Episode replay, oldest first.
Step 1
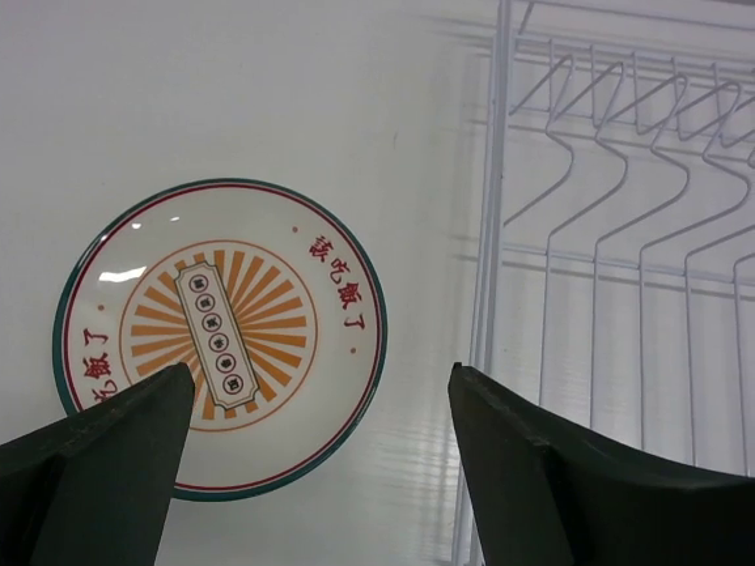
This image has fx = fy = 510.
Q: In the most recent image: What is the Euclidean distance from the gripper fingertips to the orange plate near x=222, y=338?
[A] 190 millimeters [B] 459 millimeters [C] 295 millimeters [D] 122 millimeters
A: [A] 190 millimeters
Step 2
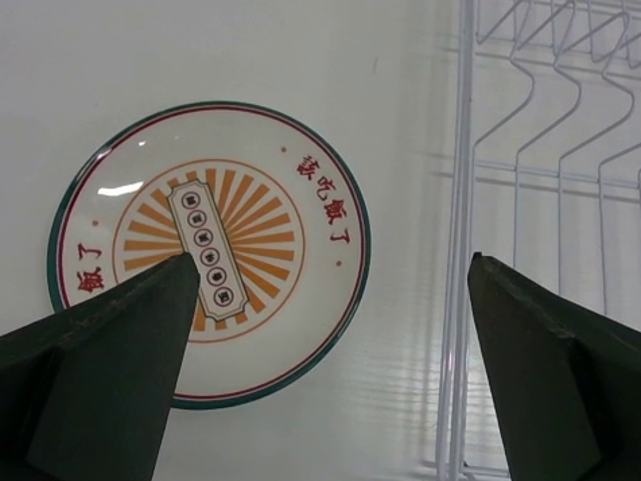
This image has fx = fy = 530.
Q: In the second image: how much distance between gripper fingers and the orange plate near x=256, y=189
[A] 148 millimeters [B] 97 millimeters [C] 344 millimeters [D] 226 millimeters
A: [D] 226 millimeters
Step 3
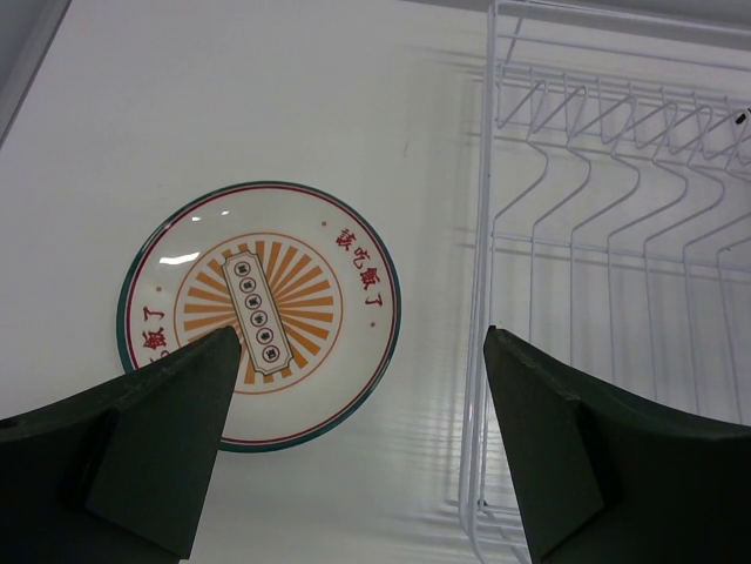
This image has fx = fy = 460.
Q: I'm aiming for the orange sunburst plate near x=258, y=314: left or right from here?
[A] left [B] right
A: [A] left
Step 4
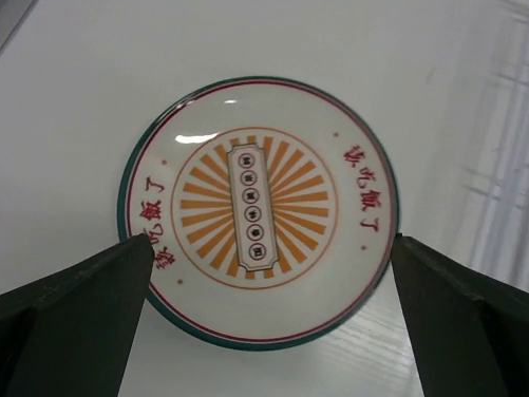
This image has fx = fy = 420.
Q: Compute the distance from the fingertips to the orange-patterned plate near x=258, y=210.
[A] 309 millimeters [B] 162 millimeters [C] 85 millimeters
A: [B] 162 millimeters
